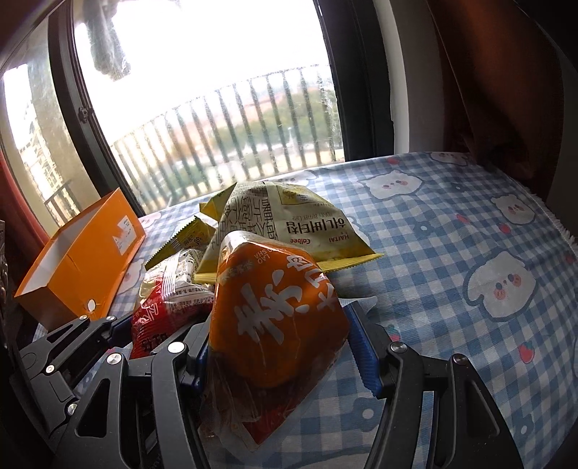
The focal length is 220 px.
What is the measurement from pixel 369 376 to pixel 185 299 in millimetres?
108

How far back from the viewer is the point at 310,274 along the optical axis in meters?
0.10

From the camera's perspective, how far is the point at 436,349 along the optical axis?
0.14 meters

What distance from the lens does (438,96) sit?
1.024 ft

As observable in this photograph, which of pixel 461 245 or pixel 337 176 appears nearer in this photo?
pixel 461 245

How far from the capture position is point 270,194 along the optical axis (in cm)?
17.0

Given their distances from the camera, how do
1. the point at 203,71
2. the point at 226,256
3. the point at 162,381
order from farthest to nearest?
the point at 203,71
the point at 226,256
the point at 162,381

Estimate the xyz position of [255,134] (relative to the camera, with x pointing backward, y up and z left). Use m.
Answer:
(-1.737, 0.978, 0.279)

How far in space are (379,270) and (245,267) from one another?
0.521 ft

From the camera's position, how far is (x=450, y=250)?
202 mm

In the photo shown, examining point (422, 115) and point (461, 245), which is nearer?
point (461, 245)

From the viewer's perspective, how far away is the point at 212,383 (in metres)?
0.07

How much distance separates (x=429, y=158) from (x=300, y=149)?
167.3 centimetres

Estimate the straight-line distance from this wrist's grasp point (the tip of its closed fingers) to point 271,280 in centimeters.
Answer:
4.1

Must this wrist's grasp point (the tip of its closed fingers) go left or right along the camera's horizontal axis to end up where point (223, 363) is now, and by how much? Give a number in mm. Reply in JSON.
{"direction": "left", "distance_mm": 27}

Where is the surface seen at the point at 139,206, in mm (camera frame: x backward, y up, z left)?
(-654, 147, 525)

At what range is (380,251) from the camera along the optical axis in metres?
0.23

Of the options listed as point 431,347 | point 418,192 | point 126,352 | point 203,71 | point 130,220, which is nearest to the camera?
point 431,347

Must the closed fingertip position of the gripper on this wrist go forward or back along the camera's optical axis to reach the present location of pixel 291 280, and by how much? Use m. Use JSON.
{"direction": "back", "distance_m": 0.034}

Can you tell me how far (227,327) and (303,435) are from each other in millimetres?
116

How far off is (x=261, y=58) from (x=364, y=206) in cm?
58.6

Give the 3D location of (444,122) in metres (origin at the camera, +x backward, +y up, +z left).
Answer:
(-0.352, 0.285, -0.358)

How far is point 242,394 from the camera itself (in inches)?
3.01

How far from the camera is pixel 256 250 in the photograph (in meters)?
0.10

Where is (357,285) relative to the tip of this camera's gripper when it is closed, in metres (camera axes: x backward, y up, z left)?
(-0.076, 0.000, -0.066)

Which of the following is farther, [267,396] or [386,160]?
[386,160]

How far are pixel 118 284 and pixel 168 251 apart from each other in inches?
7.12
